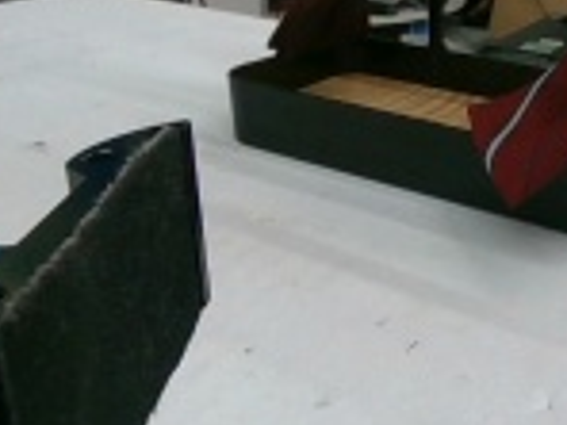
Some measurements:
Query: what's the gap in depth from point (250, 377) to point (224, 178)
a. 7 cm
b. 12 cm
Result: b.
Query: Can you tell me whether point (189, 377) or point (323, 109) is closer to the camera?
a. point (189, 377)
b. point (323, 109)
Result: a.
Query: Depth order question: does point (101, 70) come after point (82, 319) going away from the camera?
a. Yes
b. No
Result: a.
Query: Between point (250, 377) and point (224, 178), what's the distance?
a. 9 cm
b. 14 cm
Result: b.
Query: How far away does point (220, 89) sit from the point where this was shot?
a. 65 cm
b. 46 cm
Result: b.
